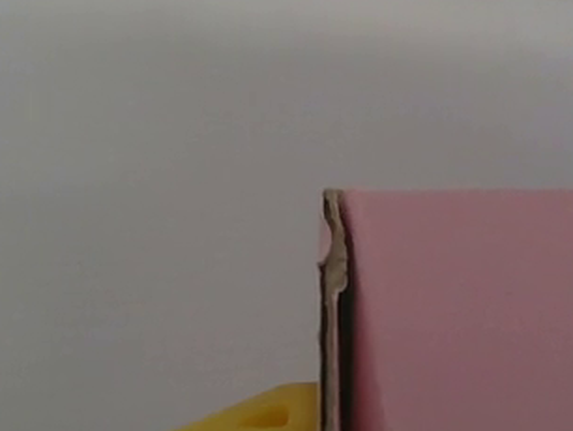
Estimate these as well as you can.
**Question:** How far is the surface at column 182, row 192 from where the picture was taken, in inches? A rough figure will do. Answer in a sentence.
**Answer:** The surface at column 182, row 192 sits 9 in from the camera.

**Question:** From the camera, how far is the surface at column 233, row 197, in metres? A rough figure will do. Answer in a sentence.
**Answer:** The surface at column 233, row 197 appears at a camera distance of 0.24 m.

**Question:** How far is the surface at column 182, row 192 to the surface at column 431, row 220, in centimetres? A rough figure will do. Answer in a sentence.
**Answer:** The vector from the surface at column 182, row 192 to the surface at column 431, row 220 has a length of 16 cm.

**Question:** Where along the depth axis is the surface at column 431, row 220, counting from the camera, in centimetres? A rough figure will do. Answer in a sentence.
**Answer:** The surface at column 431, row 220 has a depth from the camera of 9 cm.

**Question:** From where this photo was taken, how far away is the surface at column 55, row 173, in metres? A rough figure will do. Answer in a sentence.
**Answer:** The range from the camera to the surface at column 55, row 173 is 0.22 m.

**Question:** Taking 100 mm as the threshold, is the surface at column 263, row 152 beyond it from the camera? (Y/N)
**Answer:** Y

